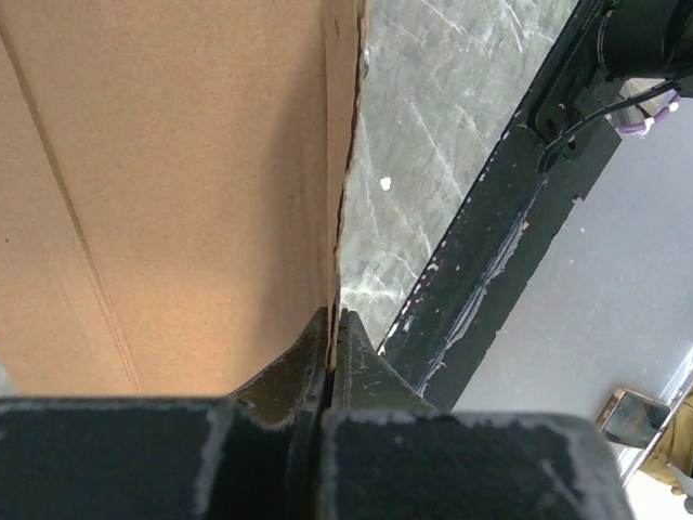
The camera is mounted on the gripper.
Q: How far apart are the point at [520, 139] and the point at [187, 67] in real space, point to point?
A: Somewhere around 10.3 inches.
Q: Checking: how far is the point at [380, 328] from my camera right now?
A: The point at [380, 328] sits about 15.2 inches away.
Q: What's the spatial distance between the point at [631, 285] and the point at [373, 276]?
A: It's about 13.4 inches.
Q: Which one is deeper in the image, the point at [644, 179] or the point at [373, 276]?
A: I think the point at [644, 179].
Q: is the point at [520, 139] closer than 10 inches to the camera
(Y/N)
A: N.
Q: Depth check: which is nearer the camera, the point at [631, 285] or the point at [187, 67]?
A: Looks like the point at [187, 67].
Q: Quick check: how far is the point at [644, 179] from the point at [380, 328]?
A: I'd say 12.5 inches.
